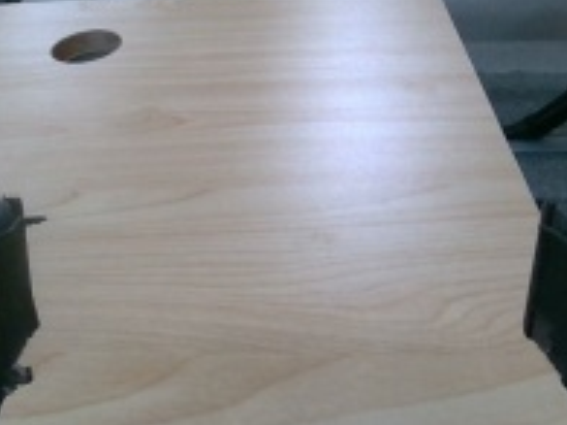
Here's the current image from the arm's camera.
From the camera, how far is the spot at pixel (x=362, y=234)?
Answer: 28.1cm
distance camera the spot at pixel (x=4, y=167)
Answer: 32.5cm
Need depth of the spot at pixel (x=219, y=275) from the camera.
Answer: 26.3cm
